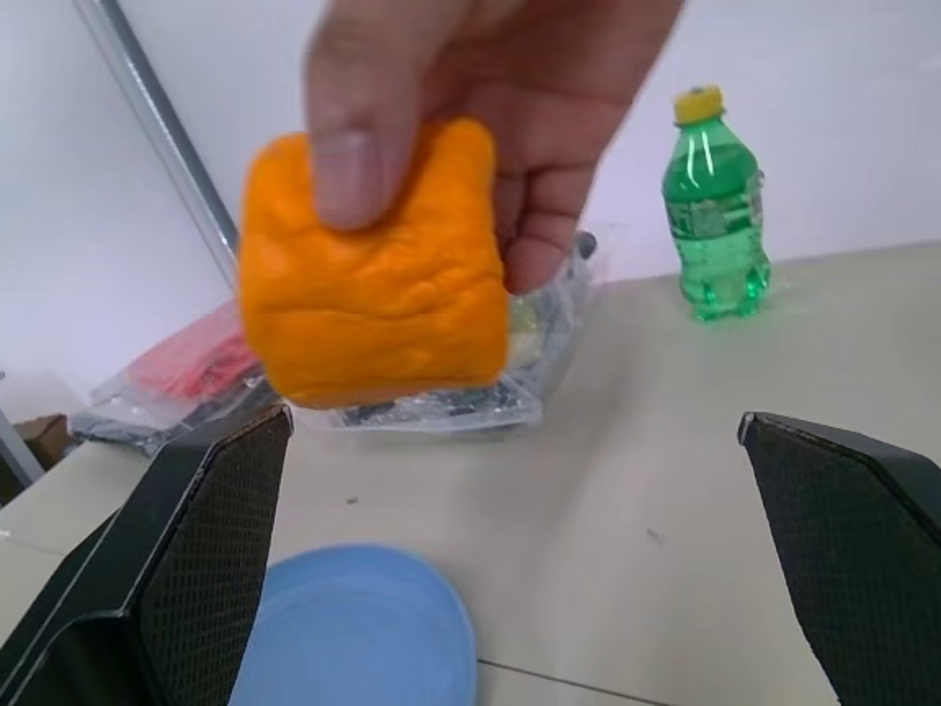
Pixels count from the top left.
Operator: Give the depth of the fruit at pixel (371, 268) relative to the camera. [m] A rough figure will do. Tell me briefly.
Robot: The fruit at pixel (371, 268) sits 0.13m from the camera.
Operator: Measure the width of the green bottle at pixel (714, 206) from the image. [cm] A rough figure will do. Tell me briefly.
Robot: The green bottle at pixel (714, 206) measures 7cm across.
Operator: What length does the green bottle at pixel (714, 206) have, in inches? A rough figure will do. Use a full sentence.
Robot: The span of the green bottle at pixel (714, 206) along its longest direction is 7in.
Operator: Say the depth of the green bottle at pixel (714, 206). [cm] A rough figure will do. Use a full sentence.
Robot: In this image, the depth of the green bottle at pixel (714, 206) is roughly 47cm.
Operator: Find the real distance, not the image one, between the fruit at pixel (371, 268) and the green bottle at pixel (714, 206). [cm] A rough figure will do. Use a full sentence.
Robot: The estimated distance from the green bottle at pixel (714, 206) to the fruit at pixel (371, 268) is 42cm.
